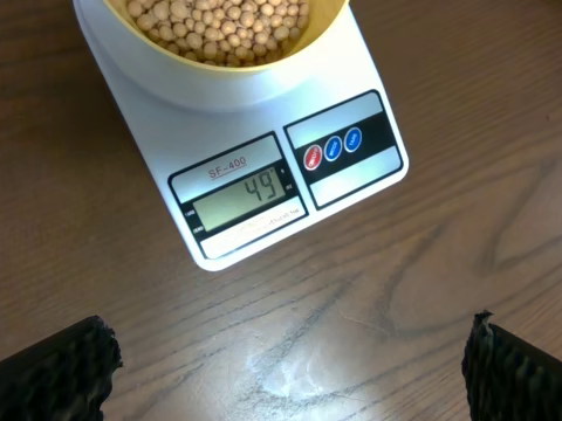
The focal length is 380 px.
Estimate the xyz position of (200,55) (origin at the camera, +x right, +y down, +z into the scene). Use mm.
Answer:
(-40, -77, 190)

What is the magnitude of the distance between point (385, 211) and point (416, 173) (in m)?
0.036

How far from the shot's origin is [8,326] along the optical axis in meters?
0.213

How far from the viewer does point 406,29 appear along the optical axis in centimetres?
26.9

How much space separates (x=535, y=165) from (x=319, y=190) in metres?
0.187

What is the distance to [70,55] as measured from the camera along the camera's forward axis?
223 mm

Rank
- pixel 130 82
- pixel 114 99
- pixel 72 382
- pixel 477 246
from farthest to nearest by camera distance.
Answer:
pixel 477 246, pixel 114 99, pixel 130 82, pixel 72 382

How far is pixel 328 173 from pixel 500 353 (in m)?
0.162

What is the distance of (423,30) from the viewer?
0.892ft

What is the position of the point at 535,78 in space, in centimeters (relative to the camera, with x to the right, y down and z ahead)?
(20.2, -10.5, 29.3)

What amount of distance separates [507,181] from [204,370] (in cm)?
25.7

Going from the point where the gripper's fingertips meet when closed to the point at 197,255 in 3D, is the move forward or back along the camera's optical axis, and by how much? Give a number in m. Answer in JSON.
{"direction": "forward", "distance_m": 0.124}

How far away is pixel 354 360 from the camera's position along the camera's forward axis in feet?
0.838

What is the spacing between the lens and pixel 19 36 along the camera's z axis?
0.715 ft

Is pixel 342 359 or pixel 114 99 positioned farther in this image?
pixel 342 359

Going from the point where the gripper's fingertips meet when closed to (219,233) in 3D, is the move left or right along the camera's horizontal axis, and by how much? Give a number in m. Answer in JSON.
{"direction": "left", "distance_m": 0.038}

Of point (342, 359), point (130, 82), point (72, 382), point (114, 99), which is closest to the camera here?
point (72, 382)

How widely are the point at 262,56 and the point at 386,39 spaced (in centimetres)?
11.7

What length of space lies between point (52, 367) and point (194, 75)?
0.146m

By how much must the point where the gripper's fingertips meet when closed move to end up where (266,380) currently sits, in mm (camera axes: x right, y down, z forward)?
(-12, 75, 147)

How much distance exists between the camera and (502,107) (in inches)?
11.24

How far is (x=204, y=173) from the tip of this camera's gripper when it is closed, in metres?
0.140

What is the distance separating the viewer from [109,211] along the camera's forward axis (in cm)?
22.6

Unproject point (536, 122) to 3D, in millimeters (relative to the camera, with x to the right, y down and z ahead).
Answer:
(203, -70, 292)

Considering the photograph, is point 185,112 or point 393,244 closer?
point 185,112

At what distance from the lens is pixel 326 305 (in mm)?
252

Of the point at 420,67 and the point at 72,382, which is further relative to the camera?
the point at 420,67
